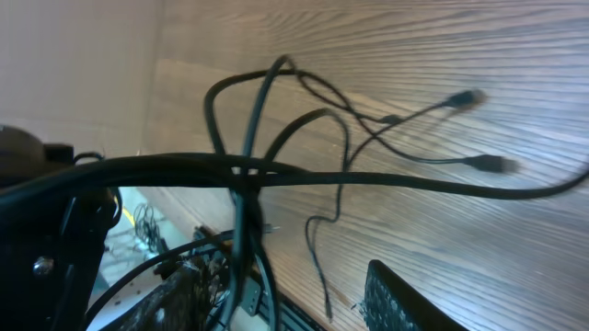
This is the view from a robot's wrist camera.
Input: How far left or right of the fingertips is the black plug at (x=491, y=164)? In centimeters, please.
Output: Right 22.2 cm
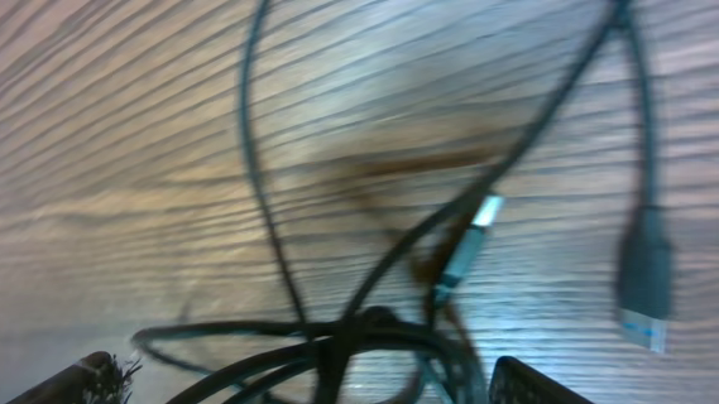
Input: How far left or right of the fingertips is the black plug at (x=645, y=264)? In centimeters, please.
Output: Right 11.4 cm
